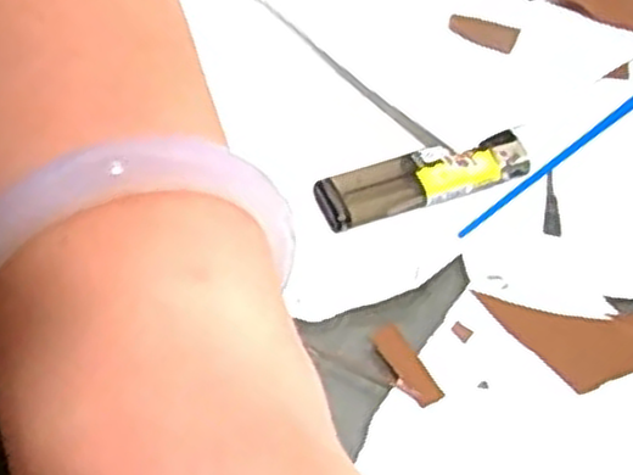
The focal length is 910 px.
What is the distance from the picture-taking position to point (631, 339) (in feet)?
1.011

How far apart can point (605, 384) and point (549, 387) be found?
0.019 m

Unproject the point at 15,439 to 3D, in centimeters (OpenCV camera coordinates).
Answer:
(-5.8, 3.9, 17.5)

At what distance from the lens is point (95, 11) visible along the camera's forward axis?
22.9 cm

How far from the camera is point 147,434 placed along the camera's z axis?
0.168m

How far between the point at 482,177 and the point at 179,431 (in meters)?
0.198

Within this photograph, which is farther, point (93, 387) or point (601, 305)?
point (601, 305)

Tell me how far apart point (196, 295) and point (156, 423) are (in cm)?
2.6

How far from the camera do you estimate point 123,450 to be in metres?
0.167

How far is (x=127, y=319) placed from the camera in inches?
6.87

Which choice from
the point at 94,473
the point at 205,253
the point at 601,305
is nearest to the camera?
the point at 94,473

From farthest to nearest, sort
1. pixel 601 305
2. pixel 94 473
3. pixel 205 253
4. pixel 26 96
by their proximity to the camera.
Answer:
pixel 601 305
pixel 26 96
pixel 205 253
pixel 94 473

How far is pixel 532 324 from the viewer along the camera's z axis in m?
0.313

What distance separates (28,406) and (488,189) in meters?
0.212

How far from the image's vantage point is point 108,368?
0.562 ft

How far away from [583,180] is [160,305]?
22.3cm

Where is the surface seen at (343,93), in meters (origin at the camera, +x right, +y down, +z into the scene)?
(0.011, -0.060, 0.386)

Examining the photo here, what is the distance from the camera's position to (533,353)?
0.996ft

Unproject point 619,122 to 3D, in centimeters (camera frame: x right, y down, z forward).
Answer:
(12.0, -4.5, 36.5)

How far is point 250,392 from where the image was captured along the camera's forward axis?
0.581ft

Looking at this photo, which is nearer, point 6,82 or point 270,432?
point 270,432

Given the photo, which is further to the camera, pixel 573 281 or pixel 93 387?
pixel 573 281

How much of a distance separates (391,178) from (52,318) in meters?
0.184
